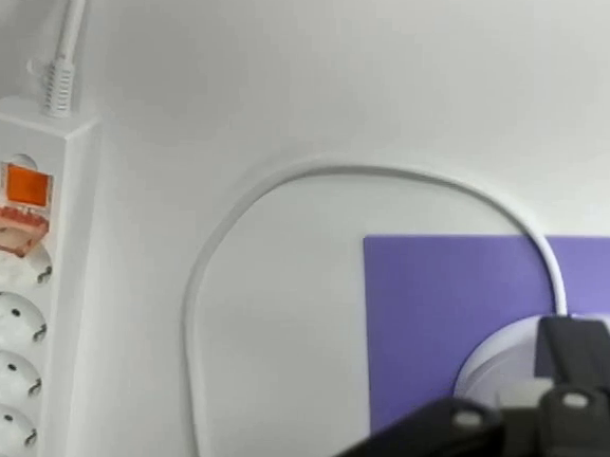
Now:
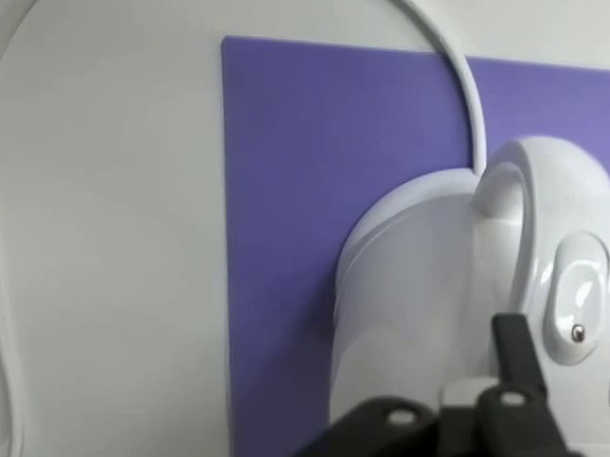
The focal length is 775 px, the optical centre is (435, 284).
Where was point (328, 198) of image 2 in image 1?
[444, 342]
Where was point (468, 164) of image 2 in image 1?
[553, 311]
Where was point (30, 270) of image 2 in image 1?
[224, 405]
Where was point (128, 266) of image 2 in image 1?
[295, 398]
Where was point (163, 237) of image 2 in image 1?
[321, 377]
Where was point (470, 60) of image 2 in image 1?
[549, 238]
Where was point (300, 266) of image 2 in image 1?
[425, 392]
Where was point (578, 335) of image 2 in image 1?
out of view
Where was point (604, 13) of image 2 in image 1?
out of view
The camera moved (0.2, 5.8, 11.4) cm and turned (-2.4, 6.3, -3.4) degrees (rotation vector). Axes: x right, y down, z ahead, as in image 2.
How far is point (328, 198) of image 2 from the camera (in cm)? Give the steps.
Same point in image 1: (444, 342)
Lens distortion: small
Corrected for the turn = (444, 342) rotated by (2.4, -6.3, 3.4) degrees = (356, 308)
Shift in y = 308 - 198 = 110 px
Pixels from centre = 308 - 284 = 24 px
Depth = (focal length · move down - pixels from centre · move ahead) / shift = (775 · 5.8 - 24 · 11.4) / 110 = (4495 - 273.6) / 110 = 4221.4 / 110 = 38.4 cm
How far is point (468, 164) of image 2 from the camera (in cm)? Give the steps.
Same point in image 1: (553, 311)
Lens distortion: small
Corrected for the turn = (553, 311) rotated by (2.4, -6.3, 3.4) degrees = (466, 283)
Shift in y = 283 - 164 = 119 px
Pixels from centre = 283 - 284 = -1 px
Depth = (focal length · move down - pixels from centre · move ahead) / shift = (775 · 5.8 - (-1) · 11.4) / 119 = (4495 - (-11.4)) / 119 = 4506.4 / 119 = 37.9 cm
